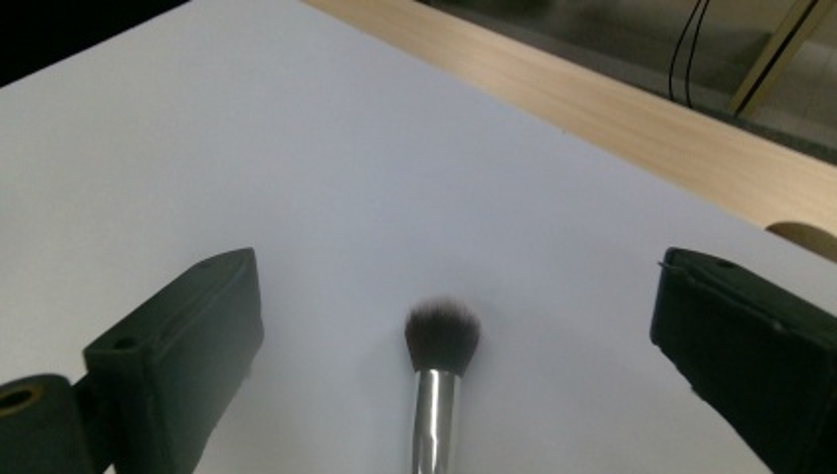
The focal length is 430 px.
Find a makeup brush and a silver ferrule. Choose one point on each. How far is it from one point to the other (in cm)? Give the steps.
Makeup brush: pixel (443, 326), depth ≈ 18.3 cm
Silver ferrule: pixel (437, 384), depth ≈ 17.6 cm
Difference across the image ≈ 2.2 cm
Depth difference = 18.3 - 17.6 = 0.7 cm
Total distance = sqrt(difference across the image^2 + depth difference^2) = sqrt(2.2^2 + 0.7^2) = 2.3 cm
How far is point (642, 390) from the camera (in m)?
0.19
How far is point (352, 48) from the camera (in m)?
0.36
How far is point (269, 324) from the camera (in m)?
0.22
